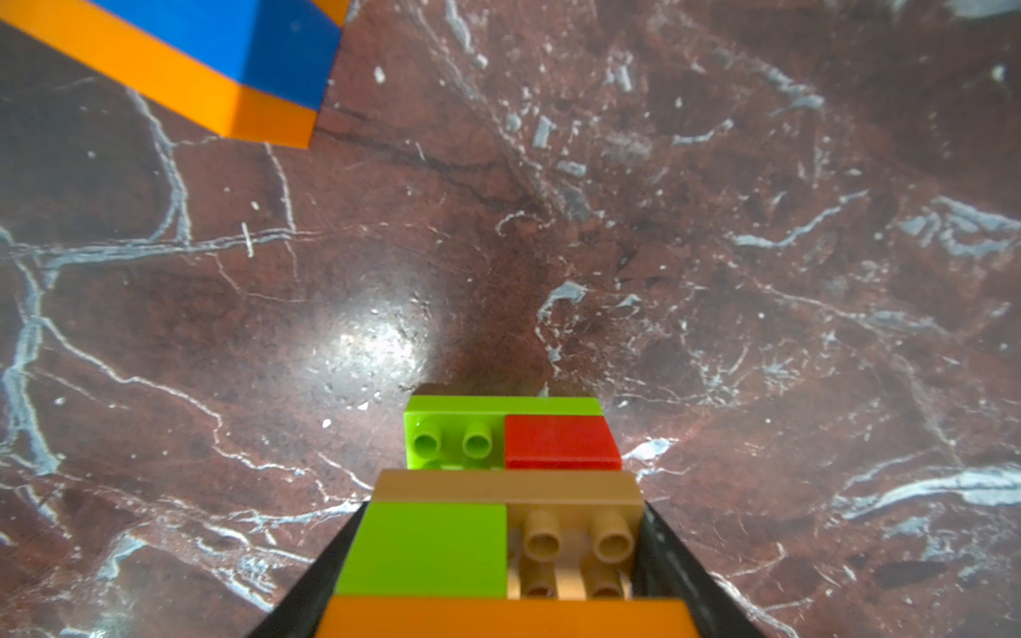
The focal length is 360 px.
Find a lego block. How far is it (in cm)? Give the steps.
Position in the image: (423, 548)
Edges: (351, 547), (506, 550)
Size in the image = √((506 - 351)² + (550 - 547)²) = 155 px
True size ≈ 3.2 cm
Depth = focal length × true size / size in the image = 360 × 3.2 / 155 = 7.4 cm
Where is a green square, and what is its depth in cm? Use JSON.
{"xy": [459, 424], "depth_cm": 11.2}
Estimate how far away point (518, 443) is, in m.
0.10
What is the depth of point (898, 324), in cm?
11.4
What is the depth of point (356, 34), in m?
0.09
